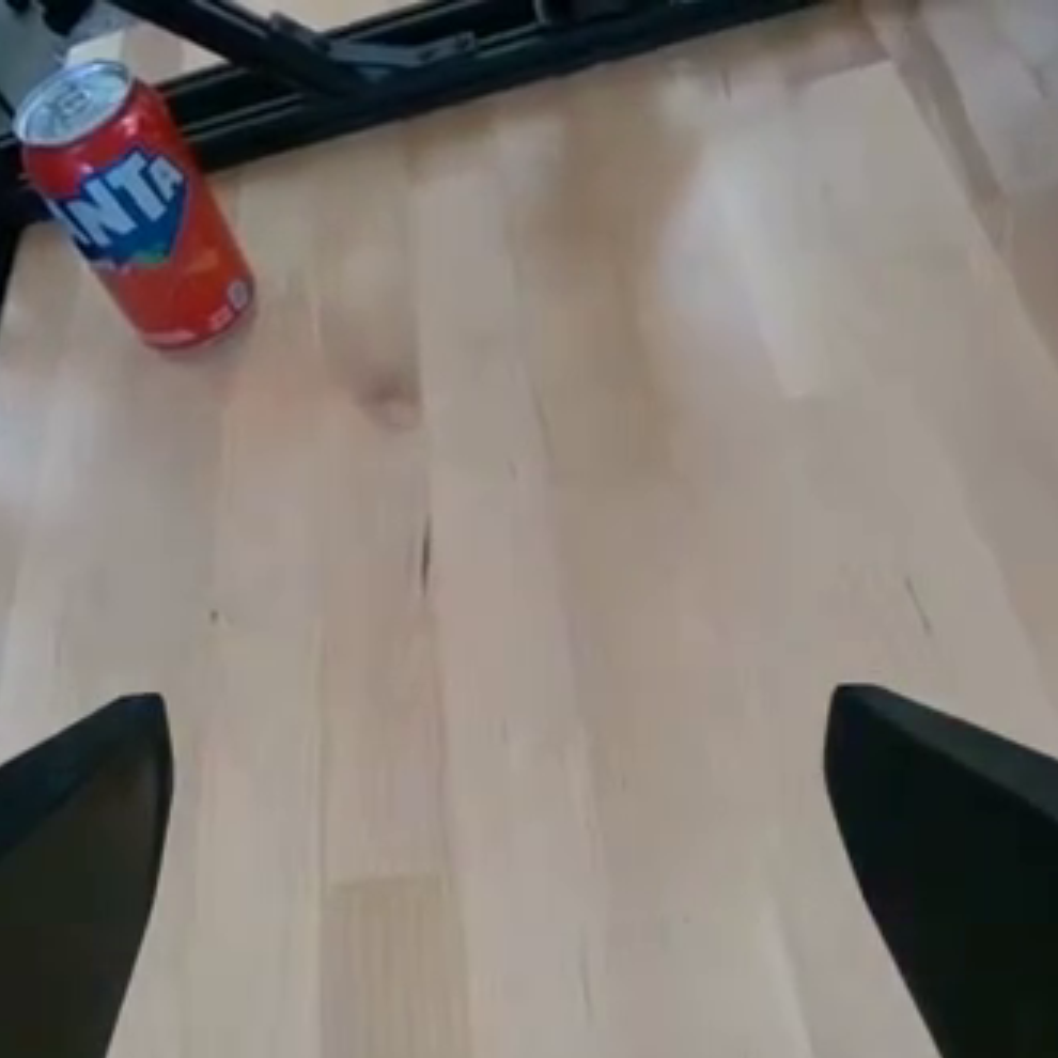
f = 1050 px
Query: how wide would u say the red can is
Result: Somewhere near 0.061 meters.
Query: How long is the red can, measured along its longest visible side?
Result: I'd say 0.125 meters.
